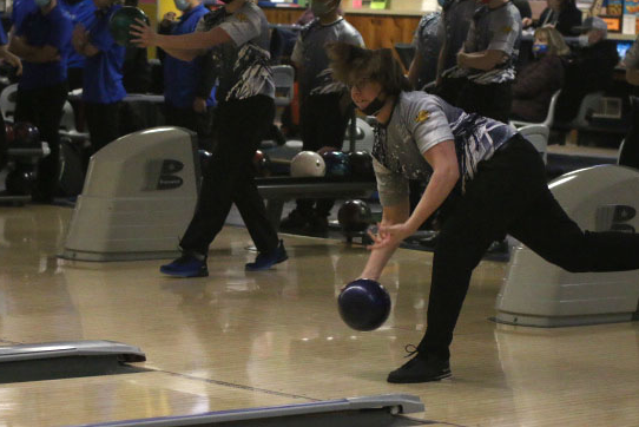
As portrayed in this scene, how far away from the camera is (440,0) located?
21.4 m

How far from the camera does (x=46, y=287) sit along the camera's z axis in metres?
12.5

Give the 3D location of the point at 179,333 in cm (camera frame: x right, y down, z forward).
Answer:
(-50, 43, 1053)

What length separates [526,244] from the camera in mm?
9468

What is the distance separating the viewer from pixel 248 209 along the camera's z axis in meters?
13.5

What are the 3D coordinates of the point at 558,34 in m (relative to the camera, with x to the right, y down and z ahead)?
(1.92, -1.44, 23.64)

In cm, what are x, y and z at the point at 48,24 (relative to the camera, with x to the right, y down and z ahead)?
(-165, -116, 1797)

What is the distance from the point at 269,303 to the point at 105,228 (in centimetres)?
222

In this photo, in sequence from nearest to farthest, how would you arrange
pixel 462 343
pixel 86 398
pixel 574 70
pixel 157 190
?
pixel 86 398 < pixel 462 343 < pixel 157 190 < pixel 574 70

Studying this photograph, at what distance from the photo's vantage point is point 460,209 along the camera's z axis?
894 centimetres

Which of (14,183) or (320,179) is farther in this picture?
(14,183)

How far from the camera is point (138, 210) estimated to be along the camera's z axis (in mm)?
14103

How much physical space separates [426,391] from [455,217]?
541mm

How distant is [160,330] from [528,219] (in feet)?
6.12

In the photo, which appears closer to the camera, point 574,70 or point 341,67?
point 341,67

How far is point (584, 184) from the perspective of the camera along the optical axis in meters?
11.2

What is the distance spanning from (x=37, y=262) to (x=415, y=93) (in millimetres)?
5396

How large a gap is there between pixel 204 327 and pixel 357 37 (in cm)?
587

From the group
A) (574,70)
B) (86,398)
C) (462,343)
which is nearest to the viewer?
(86,398)

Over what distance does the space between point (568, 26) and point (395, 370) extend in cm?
1663

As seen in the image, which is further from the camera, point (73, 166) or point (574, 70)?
point (574, 70)

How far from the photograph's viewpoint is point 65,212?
1796 cm

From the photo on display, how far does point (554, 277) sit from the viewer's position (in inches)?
437
